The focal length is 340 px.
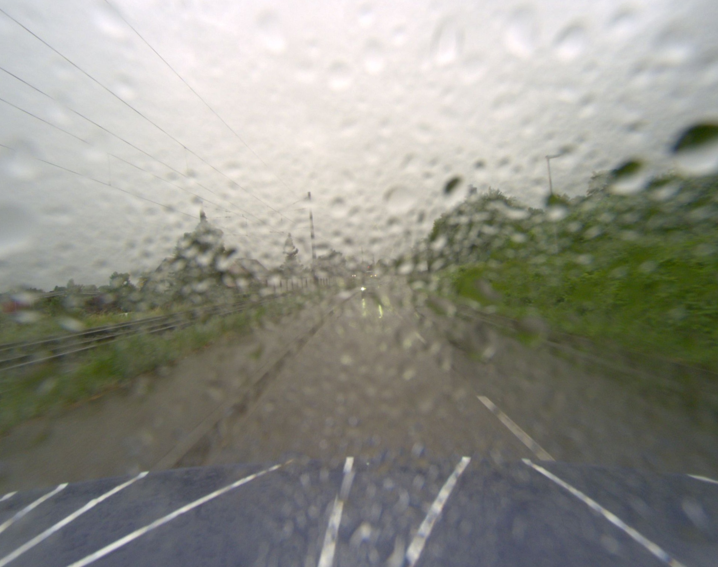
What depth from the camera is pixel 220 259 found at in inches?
1292

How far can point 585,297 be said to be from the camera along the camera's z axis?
877 cm

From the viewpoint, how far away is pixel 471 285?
18.2 meters

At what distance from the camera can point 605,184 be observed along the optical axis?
66.4m

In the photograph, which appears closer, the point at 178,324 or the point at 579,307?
the point at 579,307

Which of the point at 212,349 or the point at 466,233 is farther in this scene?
the point at 466,233

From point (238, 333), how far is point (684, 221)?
16.0m

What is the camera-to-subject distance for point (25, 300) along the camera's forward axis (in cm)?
5011

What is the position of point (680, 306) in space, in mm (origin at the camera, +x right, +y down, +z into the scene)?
(5553, 399, 6090)

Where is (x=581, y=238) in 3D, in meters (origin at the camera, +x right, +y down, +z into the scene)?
(11.93, -2.43, 18.81)

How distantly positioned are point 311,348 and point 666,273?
8.08m

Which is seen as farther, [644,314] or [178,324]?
[178,324]

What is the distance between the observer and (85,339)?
12.6 metres

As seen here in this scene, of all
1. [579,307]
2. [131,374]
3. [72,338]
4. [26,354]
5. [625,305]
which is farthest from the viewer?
[72,338]

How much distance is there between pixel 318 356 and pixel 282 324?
5.15 meters

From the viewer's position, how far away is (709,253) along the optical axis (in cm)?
707

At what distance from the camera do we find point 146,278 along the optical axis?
4080cm

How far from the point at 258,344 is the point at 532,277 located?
10.1m

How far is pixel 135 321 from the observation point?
1785 cm

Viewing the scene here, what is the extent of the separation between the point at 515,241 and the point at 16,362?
124ft

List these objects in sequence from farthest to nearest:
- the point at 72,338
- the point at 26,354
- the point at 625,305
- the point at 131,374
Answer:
the point at 72,338
the point at 26,354
the point at 625,305
the point at 131,374

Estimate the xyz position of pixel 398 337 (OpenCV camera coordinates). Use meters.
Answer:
(1.11, 1.57, 9.94)

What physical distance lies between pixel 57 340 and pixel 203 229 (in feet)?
57.0
